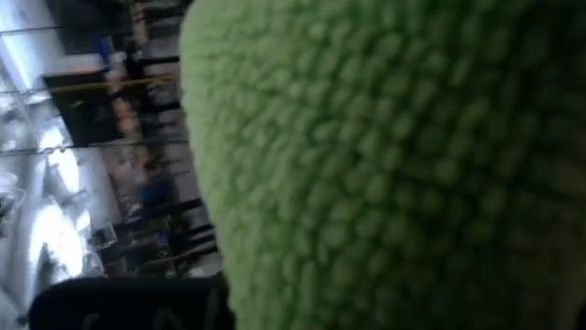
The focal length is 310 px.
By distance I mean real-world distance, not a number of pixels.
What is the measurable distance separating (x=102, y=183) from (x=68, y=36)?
1.596 m

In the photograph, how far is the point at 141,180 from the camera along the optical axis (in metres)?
3.708

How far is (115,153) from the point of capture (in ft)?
11.727

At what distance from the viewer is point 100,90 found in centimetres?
271.2

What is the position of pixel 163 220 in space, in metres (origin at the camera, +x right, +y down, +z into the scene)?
(-1.470, 0.629, 3.460)

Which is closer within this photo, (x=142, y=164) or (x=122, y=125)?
(x=122, y=125)

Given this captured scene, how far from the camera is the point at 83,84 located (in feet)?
8.744

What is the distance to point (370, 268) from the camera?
0.162 feet

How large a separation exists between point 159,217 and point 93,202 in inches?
33.44

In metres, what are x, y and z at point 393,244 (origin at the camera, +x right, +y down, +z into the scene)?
(0.016, 0.013, 0.048)

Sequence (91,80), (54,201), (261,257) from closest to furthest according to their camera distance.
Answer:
(261,257)
(91,80)
(54,201)

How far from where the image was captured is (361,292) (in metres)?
0.050

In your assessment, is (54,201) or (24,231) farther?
(54,201)

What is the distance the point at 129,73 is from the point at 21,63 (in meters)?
1.154

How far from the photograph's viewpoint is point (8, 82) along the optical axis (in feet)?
9.510

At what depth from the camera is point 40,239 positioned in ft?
10.618

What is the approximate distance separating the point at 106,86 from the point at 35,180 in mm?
1528

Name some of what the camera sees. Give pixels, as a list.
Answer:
- green towel [395, 175]
